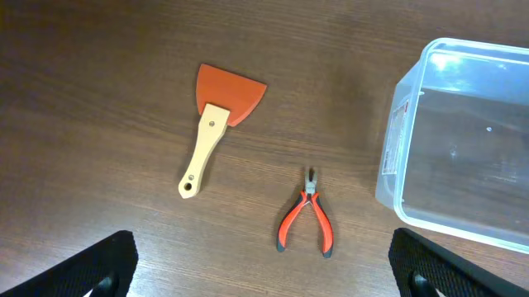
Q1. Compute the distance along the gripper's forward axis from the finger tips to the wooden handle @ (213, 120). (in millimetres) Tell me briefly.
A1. Approx. 268 mm.

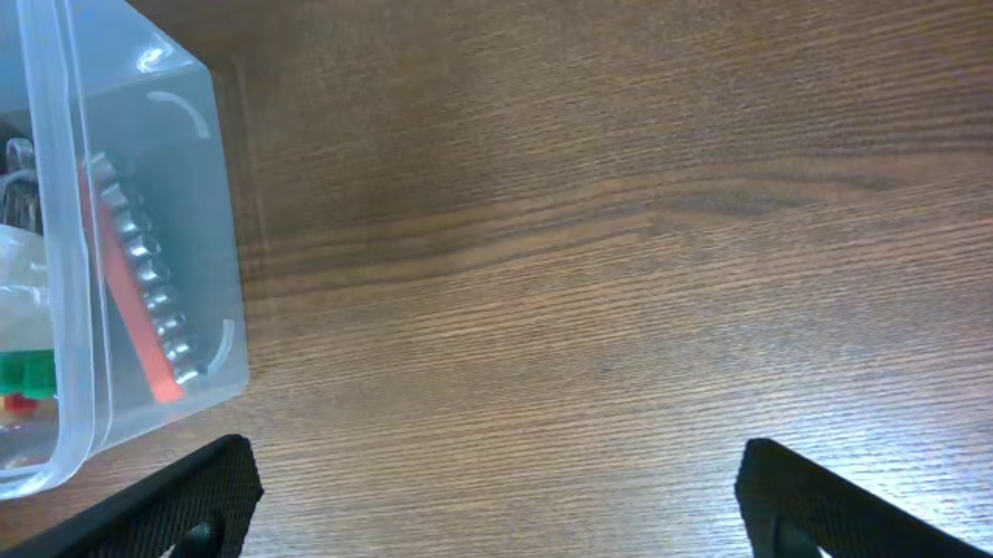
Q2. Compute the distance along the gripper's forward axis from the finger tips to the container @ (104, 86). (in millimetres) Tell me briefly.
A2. Approx. 195 mm.

